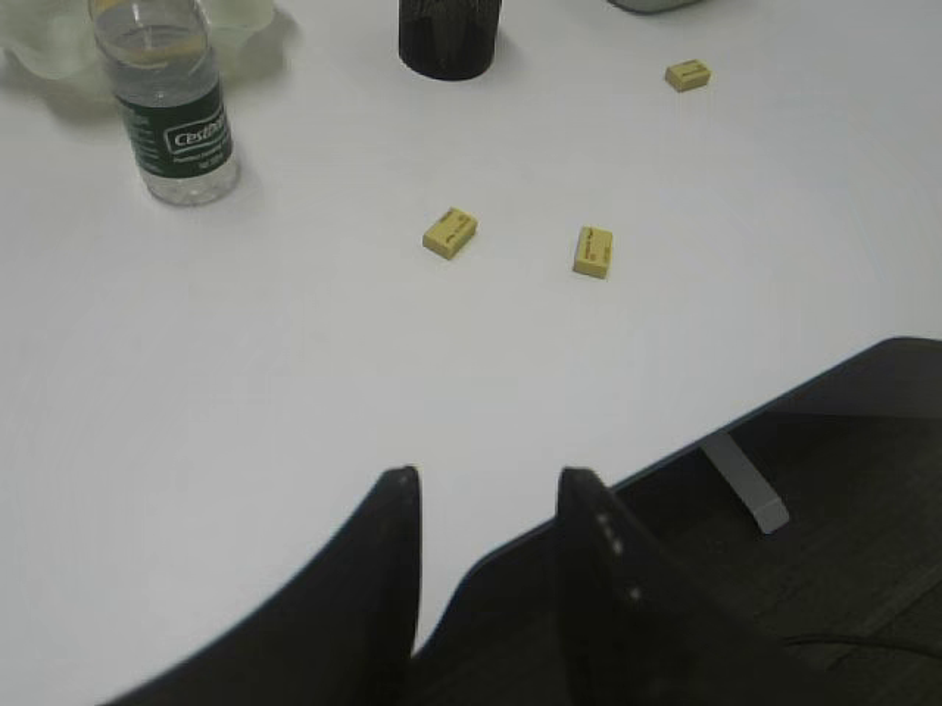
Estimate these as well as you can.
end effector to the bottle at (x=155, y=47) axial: 12 inches.
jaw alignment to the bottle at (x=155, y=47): Left by 7 inches and up by 3 inches.
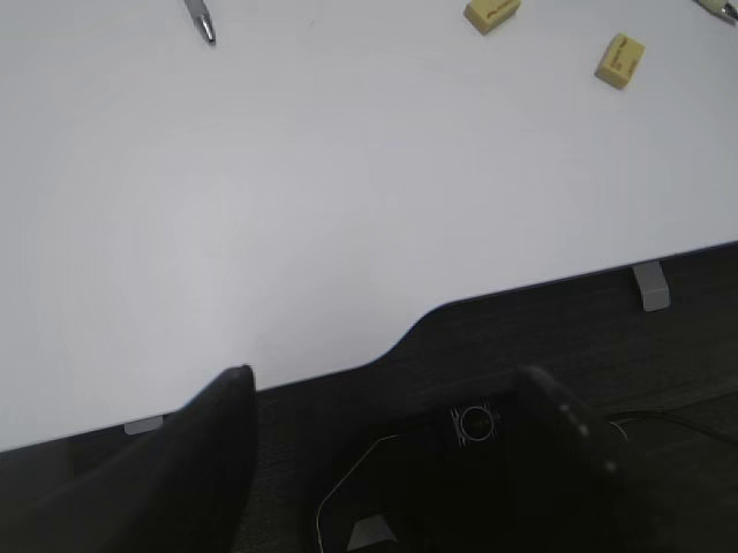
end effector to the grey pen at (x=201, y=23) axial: 11 inches.
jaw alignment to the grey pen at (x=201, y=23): Left by 4 inches and up by 3 inches.
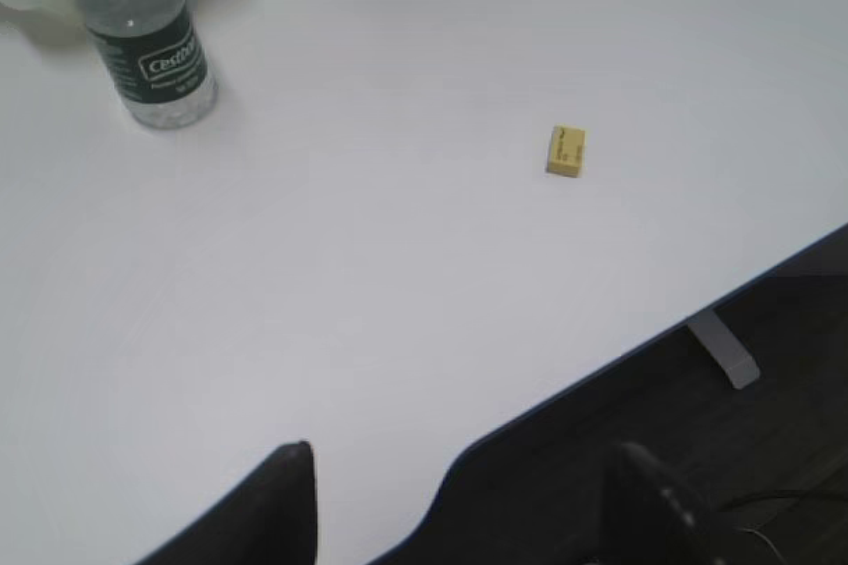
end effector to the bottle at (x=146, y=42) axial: 12 inches.
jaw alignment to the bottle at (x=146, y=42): Left by 7 inches and up by 3 inches.
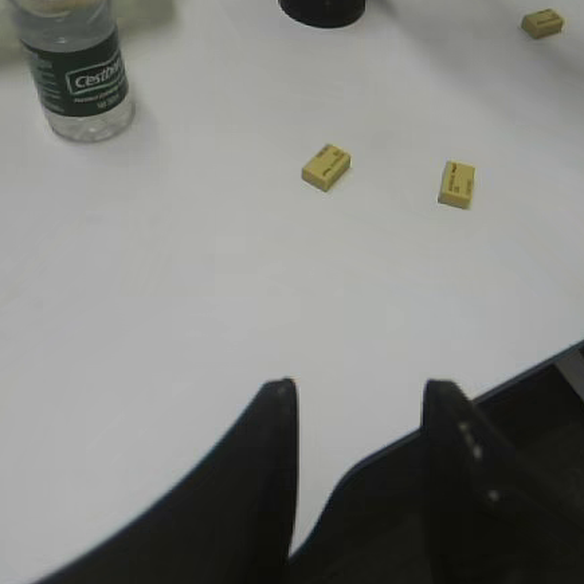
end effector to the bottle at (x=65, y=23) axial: 12 inches.
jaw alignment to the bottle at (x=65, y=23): Left by 7 inches and up by 2 inches.
